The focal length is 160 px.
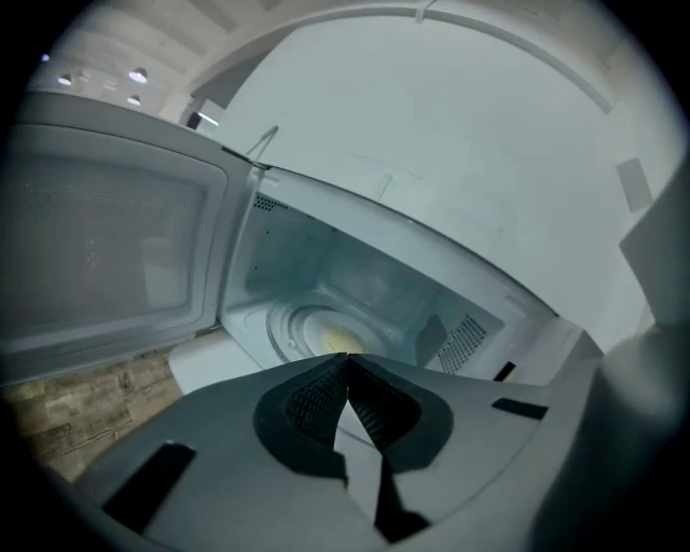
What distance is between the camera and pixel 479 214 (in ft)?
1.181

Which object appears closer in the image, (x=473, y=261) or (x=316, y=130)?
(x=473, y=261)

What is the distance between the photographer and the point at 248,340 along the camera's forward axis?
0.190 meters

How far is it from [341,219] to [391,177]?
0.397 metres

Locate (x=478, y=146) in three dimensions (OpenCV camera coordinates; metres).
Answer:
(0.396, -0.391, 0.333)

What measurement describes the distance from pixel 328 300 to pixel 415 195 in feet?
1.165

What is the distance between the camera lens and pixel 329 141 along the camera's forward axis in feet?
1.548

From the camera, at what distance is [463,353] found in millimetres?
134

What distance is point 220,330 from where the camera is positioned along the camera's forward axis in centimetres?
21.2

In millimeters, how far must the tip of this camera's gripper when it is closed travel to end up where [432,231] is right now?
101

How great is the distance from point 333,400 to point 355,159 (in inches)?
22.69

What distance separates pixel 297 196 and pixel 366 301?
306 millimetres

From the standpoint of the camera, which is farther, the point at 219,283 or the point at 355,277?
the point at 355,277

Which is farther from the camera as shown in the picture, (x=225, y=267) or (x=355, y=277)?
(x=355, y=277)

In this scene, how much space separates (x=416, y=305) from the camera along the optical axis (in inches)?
13.90

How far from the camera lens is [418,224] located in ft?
0.363

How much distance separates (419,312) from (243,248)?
0.362m

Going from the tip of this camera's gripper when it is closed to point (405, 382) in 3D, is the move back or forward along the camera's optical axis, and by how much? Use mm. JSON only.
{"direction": "back", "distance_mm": 49}

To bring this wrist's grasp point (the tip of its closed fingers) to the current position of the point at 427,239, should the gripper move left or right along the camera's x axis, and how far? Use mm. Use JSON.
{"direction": "right", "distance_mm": 50}

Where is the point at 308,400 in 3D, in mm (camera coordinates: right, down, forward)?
(-17, 56, 61)

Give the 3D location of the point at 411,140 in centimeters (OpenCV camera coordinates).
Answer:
(19.6, -41.0, 39.5)

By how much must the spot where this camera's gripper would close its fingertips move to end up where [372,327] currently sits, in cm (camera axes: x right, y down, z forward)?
(4.9, 6.3, 24.1)

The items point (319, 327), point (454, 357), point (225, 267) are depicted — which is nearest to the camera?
point (454, 357)

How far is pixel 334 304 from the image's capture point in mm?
383

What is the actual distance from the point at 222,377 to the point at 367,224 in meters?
0.253

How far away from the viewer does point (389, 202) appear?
40.9 centimetres

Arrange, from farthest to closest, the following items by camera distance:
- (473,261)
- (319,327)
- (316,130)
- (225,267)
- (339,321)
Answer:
1. (316,130)
2. (339,321)
3. (319,327)
4. (225,267)
5. (473,261)
